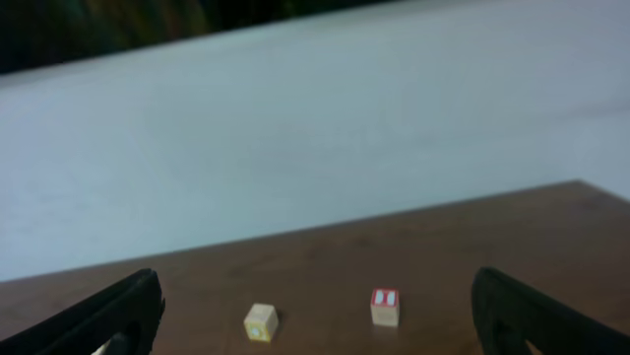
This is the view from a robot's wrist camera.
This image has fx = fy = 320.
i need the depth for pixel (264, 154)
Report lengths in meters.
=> 0.609
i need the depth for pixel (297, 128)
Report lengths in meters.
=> 0.595
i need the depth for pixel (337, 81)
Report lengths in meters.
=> 0.568
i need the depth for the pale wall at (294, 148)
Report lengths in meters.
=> 0.607
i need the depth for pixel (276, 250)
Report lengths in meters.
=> 0.575
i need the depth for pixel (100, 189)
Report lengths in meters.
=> 0.618
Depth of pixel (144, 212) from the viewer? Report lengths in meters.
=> 0.636
